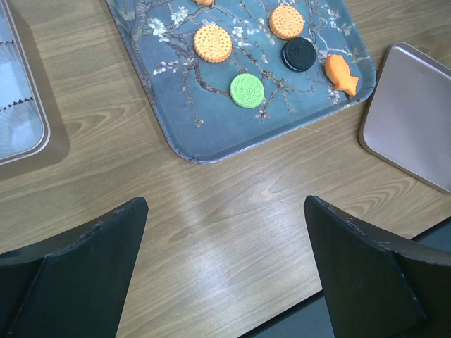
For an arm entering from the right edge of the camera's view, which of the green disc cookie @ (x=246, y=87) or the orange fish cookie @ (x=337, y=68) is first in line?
The orange fish cookie.
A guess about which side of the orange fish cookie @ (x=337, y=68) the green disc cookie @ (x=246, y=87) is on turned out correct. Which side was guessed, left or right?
Left.
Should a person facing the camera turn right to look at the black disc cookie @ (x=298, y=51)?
No.
